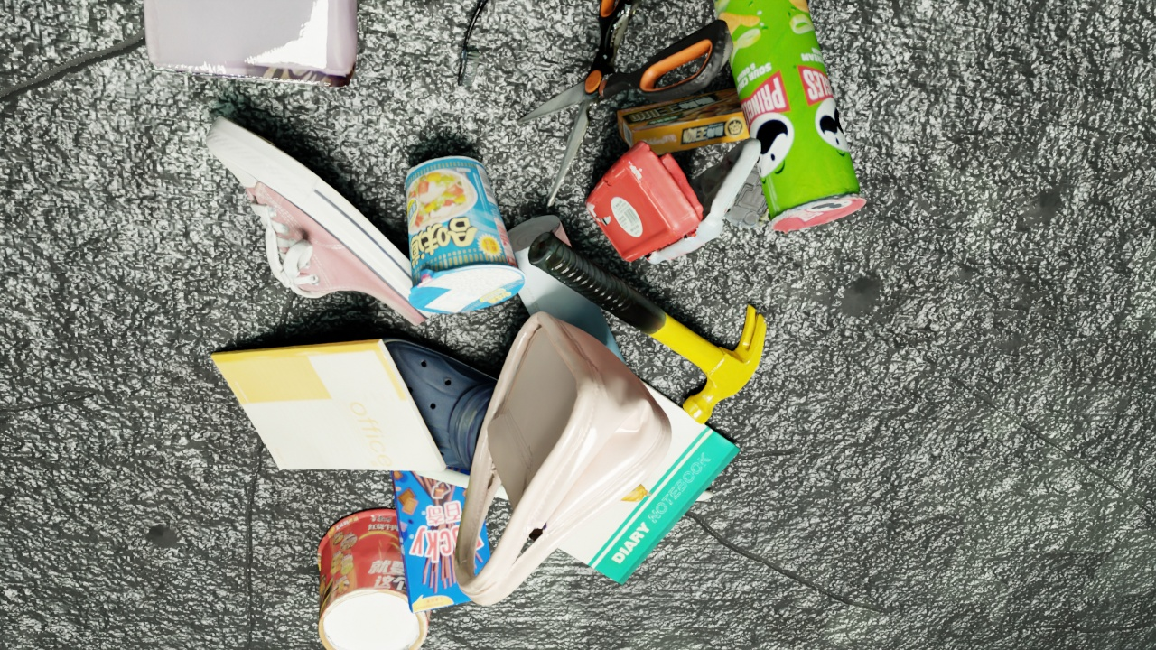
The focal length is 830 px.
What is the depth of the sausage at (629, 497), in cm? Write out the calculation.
Edge pixels: (495, 496), (649, 493)
Real size across the view ≈ 16.1 cm
Size in pixels = √((649 - 495)² + (496 - 493)²) = 154 px
Depth = focal length · real size / size in pixels = 830 · 16.1 / 154 = 86.8 cm
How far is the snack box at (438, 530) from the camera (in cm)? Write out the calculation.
Edge pixels: (411, 472), (432, 610)
Real size across the view ≈ 14.0 cm
Size in pixels = √((432 - 411)² + (610 - 472)²) = 140 px
Depth = focal length · real size / size in pixels = 830 · 14.0 / 140 = 83.0 cm
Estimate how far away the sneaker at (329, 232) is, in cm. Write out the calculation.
Edge pixels: (210, 127), (423, 322)
Real size across the view ≈ 24.4 cm
Size in pixels = √((423 - 210)² + (322 - 127)²) = 289 px
Depth = focal length · real size / size in pixels = 830 · 24.4 / 289 = 70.1 cm
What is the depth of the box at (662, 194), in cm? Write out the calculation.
Edge pixels: (586, 201), (736, 199)
Real size across the view ≈ 12.1 cm
Size in pixels = √((736 - 586)² + (201 - 199)²) = 150 px
Depth = focal length · real size / size in pixels = 830 · 12.1 / 150 = 67.0 cm
